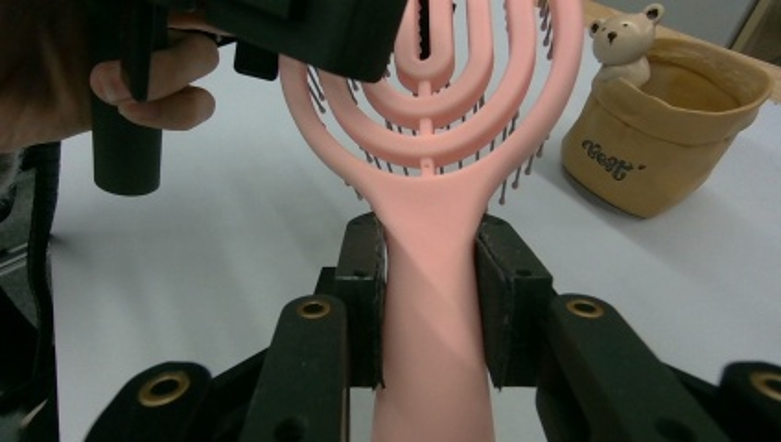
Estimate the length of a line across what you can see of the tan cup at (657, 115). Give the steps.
Physical size ≈ 6.9 cm
Edges: (614, 81), (716, 162)
Size in the image = √((716 − 614)² + (162 − 81)²) = 130 px
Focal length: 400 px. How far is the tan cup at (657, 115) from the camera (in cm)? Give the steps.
Depth = focal length × physical size / size in the image = 400 × 6.9 / 130 = 21.2 cm
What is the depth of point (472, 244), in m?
0.079
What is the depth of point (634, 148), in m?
0.214
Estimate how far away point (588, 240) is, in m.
0.236
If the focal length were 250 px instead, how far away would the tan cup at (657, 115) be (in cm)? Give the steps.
Depth = focal length × physical size / size in the image = 250 × 6.9 / 130 = 13.3 cm
